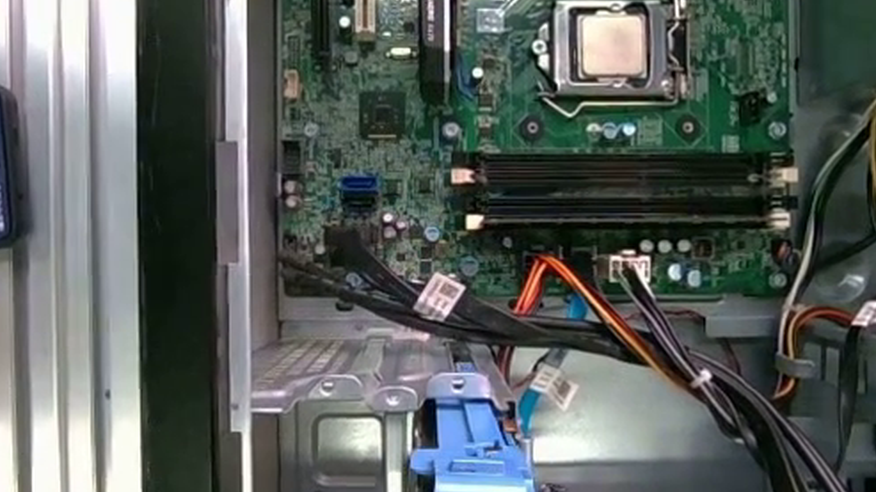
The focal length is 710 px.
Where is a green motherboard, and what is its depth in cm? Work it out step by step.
Location: (535, 32)
Endpoints: (283, 59), (791, 59)
Span in pixels = 791 - 283 = 508 px
True span: about 24.3 cm
Depth = focal length * true span / span in pixels = 710 * 24.3 / 508 = 34.0 cm
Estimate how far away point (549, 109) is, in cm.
33.4
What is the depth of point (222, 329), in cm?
18.2
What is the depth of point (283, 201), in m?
0.330
